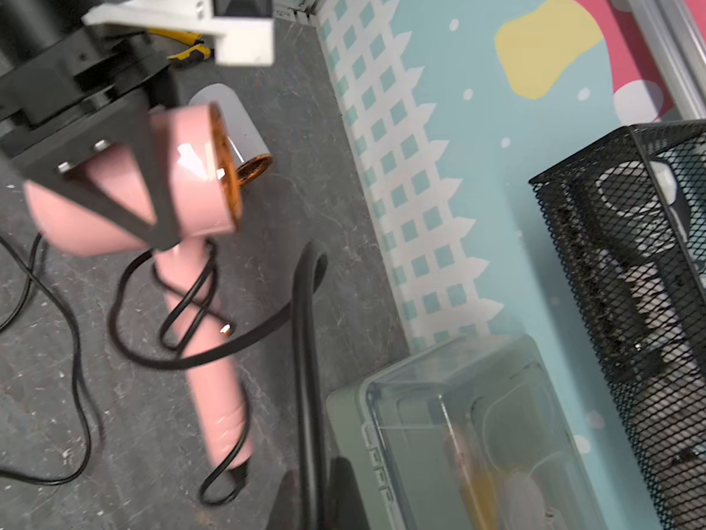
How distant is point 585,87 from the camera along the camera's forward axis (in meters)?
0.49

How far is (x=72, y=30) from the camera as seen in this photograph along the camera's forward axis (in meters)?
0.18

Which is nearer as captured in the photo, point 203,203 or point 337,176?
point 203,203

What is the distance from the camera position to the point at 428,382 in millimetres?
414

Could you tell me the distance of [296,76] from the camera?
0.69 meters

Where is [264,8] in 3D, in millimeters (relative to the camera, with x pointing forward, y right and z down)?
(199, -46, -121)

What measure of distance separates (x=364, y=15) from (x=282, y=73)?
180 mm

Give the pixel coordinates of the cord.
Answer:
[306,362]

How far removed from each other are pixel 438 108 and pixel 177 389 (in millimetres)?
524

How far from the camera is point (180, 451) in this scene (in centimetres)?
41.4

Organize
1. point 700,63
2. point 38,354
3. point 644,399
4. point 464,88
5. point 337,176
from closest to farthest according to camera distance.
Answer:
point 644,399
point 38,354
point 700,63
point 464,88
point 337,176

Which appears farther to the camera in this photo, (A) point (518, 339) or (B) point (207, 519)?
(A) point (518, 339)

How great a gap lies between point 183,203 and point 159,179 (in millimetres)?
18

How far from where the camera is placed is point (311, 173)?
0.65 meters

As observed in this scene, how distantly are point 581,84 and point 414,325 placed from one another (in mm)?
395

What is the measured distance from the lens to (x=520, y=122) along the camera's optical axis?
54.5cm

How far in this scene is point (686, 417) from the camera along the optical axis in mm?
308

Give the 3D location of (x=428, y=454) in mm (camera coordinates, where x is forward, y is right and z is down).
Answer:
(411, 75, 181)
